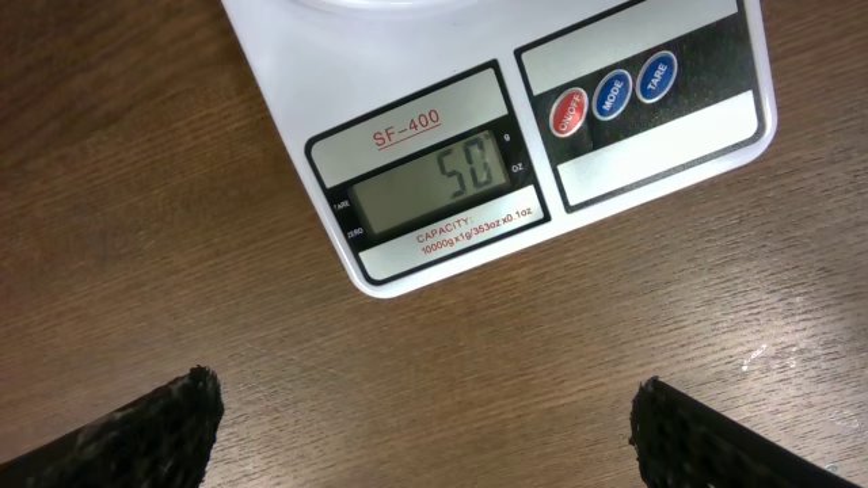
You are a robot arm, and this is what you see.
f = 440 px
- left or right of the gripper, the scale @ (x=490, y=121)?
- Right.
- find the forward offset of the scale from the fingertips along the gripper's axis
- 3.0 in.
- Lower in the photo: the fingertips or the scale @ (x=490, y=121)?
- The fingertips.
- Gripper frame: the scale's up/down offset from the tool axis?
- Up 1.8 in.
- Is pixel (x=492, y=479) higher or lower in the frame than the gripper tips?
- Lower.
